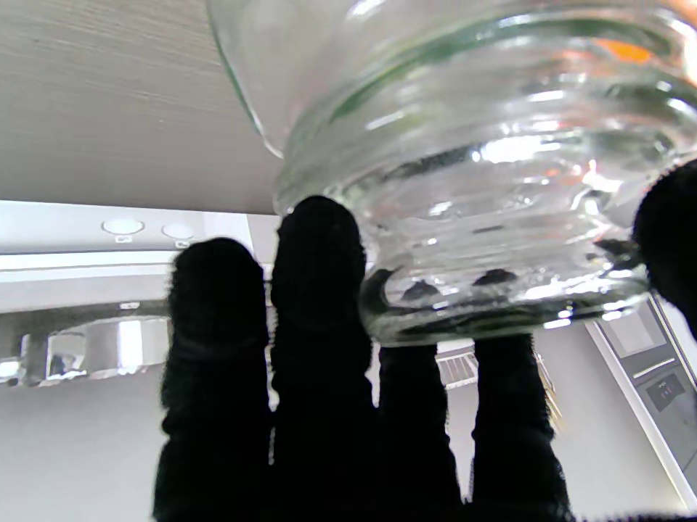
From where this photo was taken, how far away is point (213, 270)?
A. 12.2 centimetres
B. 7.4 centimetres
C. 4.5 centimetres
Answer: B. 7.4 centimetres
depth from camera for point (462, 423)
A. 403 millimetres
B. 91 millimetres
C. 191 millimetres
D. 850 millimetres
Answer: A. 403 millimetres
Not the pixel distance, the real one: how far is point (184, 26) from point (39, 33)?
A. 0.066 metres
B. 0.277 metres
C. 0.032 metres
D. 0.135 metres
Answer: A. 0.066 metres
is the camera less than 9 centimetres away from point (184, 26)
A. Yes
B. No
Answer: B. No
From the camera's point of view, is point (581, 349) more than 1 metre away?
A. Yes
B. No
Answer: B. No
